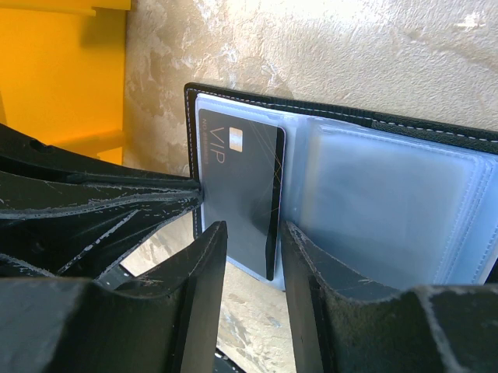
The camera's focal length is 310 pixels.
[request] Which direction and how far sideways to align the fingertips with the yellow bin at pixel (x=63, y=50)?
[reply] left: 10.0cm
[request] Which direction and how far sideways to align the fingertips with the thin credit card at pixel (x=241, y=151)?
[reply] left: 0.5cm
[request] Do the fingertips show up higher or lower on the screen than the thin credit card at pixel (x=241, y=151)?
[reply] lower
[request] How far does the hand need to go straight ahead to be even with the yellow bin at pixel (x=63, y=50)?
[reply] 7.7cm
